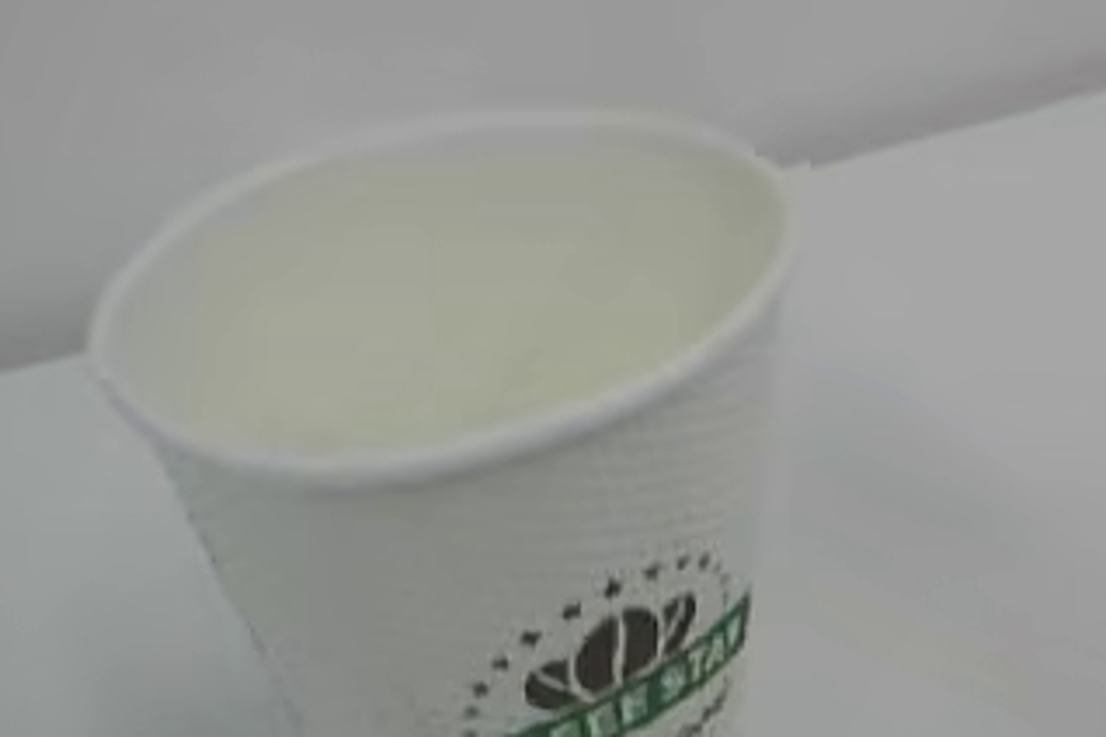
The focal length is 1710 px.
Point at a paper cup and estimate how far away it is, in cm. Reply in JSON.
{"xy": [499, 613], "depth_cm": 20.6}
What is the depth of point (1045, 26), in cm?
53.9
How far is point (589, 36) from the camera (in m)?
0.465
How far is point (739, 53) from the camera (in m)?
0.491
